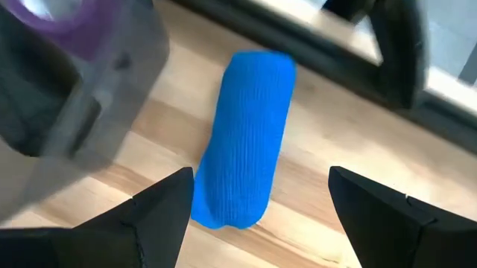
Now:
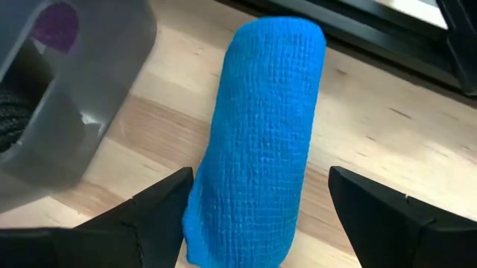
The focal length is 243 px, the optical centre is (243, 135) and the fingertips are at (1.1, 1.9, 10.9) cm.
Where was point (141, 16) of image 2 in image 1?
[157, 37]
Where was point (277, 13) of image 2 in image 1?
[263, 42]
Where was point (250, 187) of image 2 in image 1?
[237, 171]
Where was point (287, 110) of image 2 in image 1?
[267, 121]
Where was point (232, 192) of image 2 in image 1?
[225, 174]
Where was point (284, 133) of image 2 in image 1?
[264, 136]
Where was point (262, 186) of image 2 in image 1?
[247, 170]
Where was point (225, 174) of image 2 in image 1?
[221, 162]
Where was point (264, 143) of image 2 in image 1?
[250, 142]
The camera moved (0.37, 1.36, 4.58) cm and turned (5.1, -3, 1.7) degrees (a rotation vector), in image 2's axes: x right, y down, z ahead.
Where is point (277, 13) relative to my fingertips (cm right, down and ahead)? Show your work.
Match in image 1: (263, 42)
Lens distortion: small
Corrected for the turn = (263, 42) rotated by (-5.1, 3, -1.7) degrees = (273, 65)
Parallax in y = 65 - 13 = 52 px
Pixels from centre = 65 - 135 = -70 px
Depth = (focal length · move down - pixels from centre · move ahead) / parallax = (243 · 1.36 - (-70) · 4.58) / 52 = (330.48 - (-320.6)) / 52 = 651.08 / 52 = 12.5 cm
Right of the camera = (x - centre x) · depth / focal length = (277 - 243) · 12.5 / 243 = 1.7 cm
Down from the camera = (y - centre y) · depth / focal length = (13 - 135) · 12.5 / 243 = -6.3 cm
Offset = (right, down, depth) - fingertips = (1.7, -6.3, 12.5) - (1.1, 1.9, 10.9) = (0.6, -8.2, 1.6) cm
Between the fingers? no
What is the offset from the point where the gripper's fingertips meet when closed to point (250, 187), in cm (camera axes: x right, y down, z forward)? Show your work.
Match in image 1: (237, 171)
Lens distortion: small
Corrected for the turn = (237, 171) rotated by (-5.1, 3, -1.7) degrees = (251, 193)
Parallax in y = 193 - 187 = 6 px, too small to triangulate
Estimated depth ≈ 9.0 cm
Right of the camera = (x - centre x) · depth / focal length = (250 - 243) · 9.0 / 243 = 0.3 cm
Down from the camera = (y - centre y) · depth / focal length = (187 - 135) · 9.0 / 243 = 1.9 cm
Offset = (right, down, depth) - fingertips = (0.3, 1.9, 9.0) - (1.1, 1.9, 10.9) = (-0.8, 0.0, -1.9) cm
Between the fingers? yes
